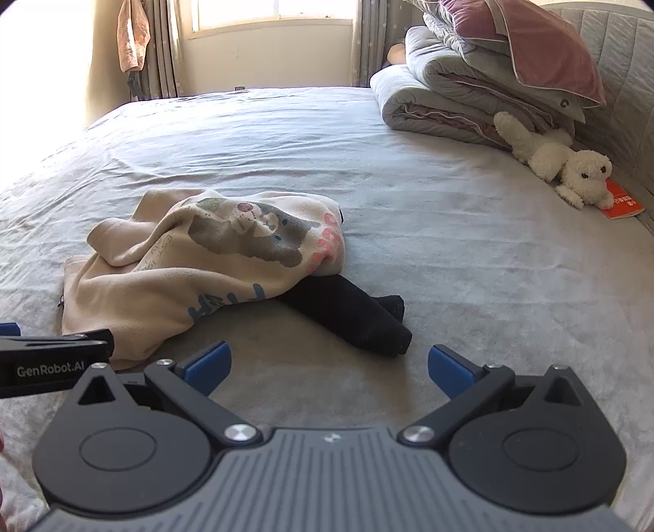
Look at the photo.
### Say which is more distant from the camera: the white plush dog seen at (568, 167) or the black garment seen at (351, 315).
white plush dog

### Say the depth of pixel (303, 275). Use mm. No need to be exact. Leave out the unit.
261

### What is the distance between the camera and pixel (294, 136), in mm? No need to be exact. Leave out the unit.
660

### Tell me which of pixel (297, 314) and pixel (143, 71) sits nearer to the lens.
pixel (297, 314)

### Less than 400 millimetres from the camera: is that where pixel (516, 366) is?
Yes.

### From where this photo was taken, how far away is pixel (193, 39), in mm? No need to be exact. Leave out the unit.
1798

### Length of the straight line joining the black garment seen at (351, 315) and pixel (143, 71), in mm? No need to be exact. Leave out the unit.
2775

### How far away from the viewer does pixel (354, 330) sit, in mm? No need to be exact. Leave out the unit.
243

